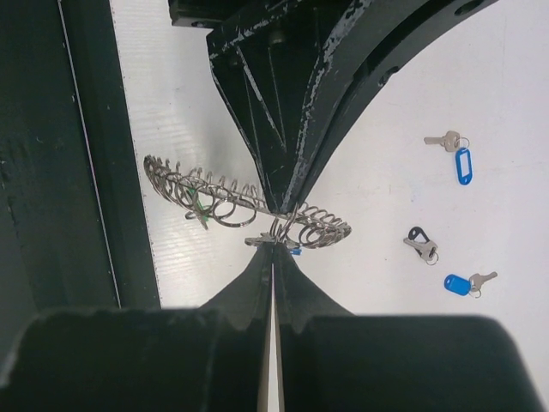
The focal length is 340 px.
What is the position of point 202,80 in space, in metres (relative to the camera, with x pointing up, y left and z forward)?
(0.118, 0.066, 0.301)

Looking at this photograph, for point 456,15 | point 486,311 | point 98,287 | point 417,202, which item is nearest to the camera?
point 456,15

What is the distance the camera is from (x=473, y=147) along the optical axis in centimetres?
42.1

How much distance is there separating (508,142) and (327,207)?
0.278 m

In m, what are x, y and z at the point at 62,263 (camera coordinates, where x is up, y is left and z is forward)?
(-0.045, 0.184, 0.285)

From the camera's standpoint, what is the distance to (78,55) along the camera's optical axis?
0.267 m

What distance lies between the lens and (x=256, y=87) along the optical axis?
139 millimetres

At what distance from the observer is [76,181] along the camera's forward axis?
28.0 centimetres

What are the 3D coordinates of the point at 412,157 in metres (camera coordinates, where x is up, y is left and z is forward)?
(0.062, -0.161, 0.392)

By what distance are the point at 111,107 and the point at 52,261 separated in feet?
0.460

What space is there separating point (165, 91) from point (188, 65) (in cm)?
3.1

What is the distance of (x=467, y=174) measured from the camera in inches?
16.68

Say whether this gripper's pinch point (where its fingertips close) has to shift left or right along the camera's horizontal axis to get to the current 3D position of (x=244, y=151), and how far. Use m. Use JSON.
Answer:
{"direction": "left", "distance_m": 0.029}

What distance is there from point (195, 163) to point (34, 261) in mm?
157

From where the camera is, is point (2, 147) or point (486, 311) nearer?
point (2, 147)

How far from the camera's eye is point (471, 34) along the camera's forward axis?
0.392 meters

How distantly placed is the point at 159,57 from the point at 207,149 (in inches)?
3.45

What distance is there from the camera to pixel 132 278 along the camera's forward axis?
1.017ft

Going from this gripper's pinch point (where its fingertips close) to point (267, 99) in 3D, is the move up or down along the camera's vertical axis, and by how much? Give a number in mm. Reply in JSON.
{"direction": "up", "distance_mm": 64}

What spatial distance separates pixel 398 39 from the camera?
0.366ft

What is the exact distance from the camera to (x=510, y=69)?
42.1cm

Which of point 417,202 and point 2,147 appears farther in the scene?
point 417,202

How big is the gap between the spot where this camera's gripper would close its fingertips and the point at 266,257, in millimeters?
25

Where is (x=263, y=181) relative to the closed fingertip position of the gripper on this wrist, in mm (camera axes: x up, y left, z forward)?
(32, 4, 14)

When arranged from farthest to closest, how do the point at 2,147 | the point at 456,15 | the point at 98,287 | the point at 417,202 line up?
the point at 417,202
the point at 98,287
the point at 2,147
the point at 456,15

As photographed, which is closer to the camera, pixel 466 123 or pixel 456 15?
pixel 456 15

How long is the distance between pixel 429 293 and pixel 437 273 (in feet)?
0.093
